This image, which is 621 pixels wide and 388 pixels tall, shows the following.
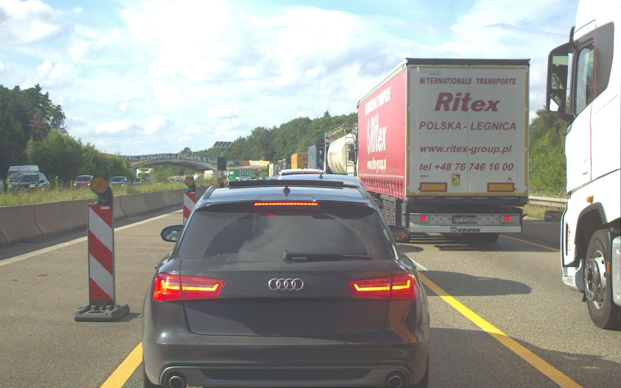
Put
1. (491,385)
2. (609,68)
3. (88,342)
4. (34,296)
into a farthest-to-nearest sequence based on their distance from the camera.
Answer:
(34,296), (609,68), (88,342), (491,385)

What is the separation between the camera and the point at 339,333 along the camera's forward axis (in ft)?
20.9

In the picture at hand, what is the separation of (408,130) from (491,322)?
12693 millimetres

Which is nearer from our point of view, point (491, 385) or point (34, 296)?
point (491, 385)

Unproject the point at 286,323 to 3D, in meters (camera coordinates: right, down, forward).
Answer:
(-0.12, 0.75, 6.25)

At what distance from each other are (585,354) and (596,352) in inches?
5.4

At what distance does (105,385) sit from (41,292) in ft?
21.5

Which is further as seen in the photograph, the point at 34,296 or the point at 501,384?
the point at 34,296

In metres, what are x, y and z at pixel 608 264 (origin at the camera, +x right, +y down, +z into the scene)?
(2.97, 0.73, 10.96)

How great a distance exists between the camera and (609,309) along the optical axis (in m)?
11.1

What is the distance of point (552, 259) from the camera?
20.5 metres

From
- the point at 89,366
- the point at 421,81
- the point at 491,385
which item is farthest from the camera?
the point at 421,81

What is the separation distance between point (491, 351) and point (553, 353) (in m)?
0.54

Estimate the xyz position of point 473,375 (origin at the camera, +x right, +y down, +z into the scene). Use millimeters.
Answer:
(1279, 1429, 8602)

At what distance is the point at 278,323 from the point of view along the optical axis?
628cm

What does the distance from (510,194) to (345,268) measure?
1653 centimetres

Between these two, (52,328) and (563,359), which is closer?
(563,359)

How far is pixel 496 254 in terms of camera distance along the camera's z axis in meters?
21.8

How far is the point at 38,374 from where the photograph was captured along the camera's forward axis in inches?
335

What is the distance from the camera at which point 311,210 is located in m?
6.97

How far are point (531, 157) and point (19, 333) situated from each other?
14189mm

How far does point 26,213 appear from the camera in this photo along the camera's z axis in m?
25.5

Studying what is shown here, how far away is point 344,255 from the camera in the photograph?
6763 mm
